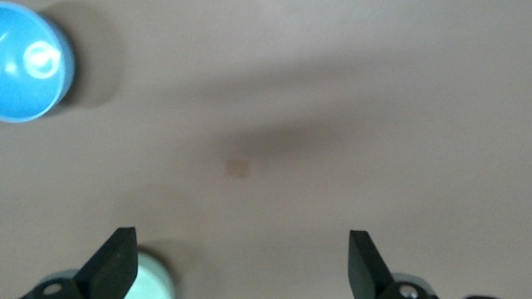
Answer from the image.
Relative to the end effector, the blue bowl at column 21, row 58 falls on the left.
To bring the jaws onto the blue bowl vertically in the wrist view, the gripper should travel 9 cm up.
